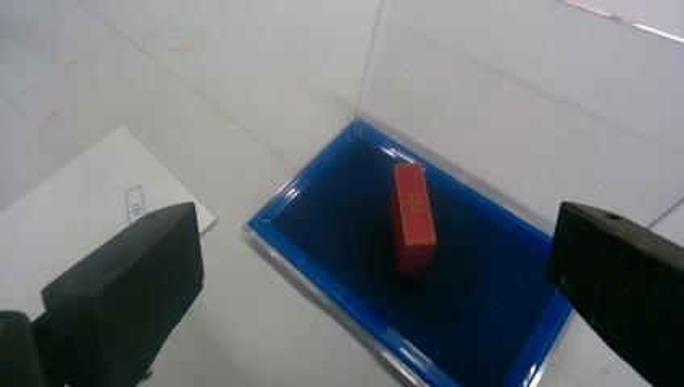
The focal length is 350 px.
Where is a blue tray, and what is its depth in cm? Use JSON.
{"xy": [463, 326], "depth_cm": 14.0}
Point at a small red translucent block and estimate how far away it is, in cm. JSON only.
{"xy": [412, 213], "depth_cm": 12.1}
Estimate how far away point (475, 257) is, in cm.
15.4
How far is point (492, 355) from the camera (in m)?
0.14
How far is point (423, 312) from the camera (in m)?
0.14
